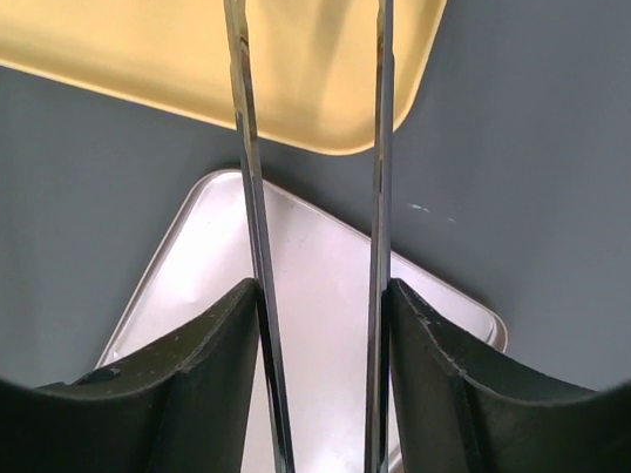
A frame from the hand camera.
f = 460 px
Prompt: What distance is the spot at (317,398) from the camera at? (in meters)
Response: Close to 0.268 m.

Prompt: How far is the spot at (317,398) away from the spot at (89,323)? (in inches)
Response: It's about 5.2 in.

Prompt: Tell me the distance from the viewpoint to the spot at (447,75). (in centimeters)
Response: It's about 20.8 cm away.

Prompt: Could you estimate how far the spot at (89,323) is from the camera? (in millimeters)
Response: Depth: 247 mm.

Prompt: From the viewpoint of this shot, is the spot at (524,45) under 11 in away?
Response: Yes

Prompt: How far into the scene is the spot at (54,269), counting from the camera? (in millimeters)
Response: That's 236 mm.

